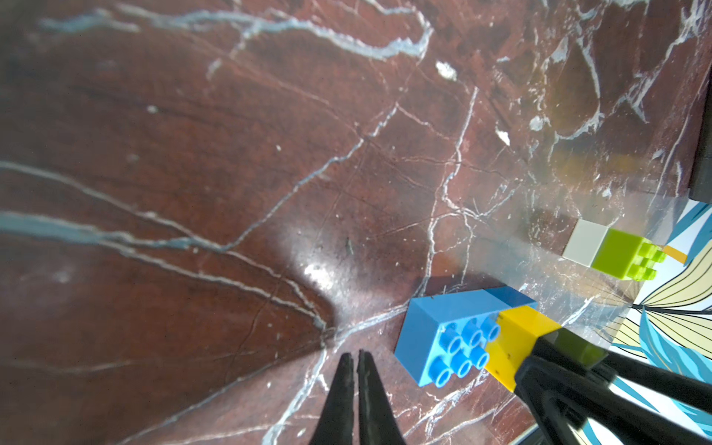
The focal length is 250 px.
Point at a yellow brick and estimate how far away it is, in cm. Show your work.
Position in the image: (515, 339)
Edges: (490, 373), (536, 311)
Apparent size = √((536 - 490)² + (373 - 311)²) = 77 px
True size ≈ 4.5 cm
Distance = focal length · true size / apparent size = 250 · 4.5 / 77 = 14.6 cm
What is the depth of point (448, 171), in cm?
10.8
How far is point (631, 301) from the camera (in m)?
0.48
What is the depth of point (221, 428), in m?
0.09
